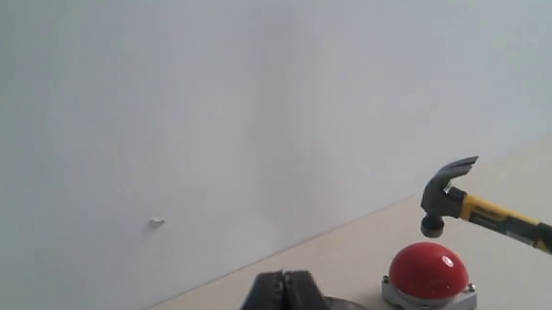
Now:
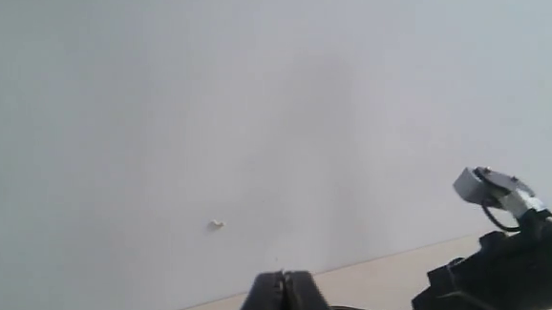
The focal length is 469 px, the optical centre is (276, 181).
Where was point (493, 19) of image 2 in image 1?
out of view
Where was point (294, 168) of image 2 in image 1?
[233, 152]
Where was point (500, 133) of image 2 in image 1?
[444, 88]
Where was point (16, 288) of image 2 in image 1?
out of view
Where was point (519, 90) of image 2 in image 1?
[459, 41]
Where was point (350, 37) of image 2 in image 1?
[277, 2]
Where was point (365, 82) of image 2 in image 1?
[299, 50]
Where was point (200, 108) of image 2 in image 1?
[116, 99]
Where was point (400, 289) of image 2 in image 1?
[356, 264]
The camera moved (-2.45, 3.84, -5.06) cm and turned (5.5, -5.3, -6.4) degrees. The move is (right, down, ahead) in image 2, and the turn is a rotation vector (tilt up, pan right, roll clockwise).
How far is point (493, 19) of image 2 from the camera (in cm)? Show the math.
In image 1: out of view, so can't triangulate
Estimated depth ≈ 72.5 cm
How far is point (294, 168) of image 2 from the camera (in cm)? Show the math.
In image 1: (233, 152)
Lens distortion: small
Corrected for the turn = (233, 152) rotated by (-5.5, 5.3, 6.4) degrees = (277, 195)
Parallax in y = 195 - 168 = 27 px
Pixels from centre = 195 - 181 = 14 px
Depth = (focal length × move down - pixels from centre × move ahead) / parallax = (469 × 3.84 - 14 × (-5.06)) / 27 = (1800.96 - (-70.84)) / 27 = 1871.8 / 27 = 69.3 cm
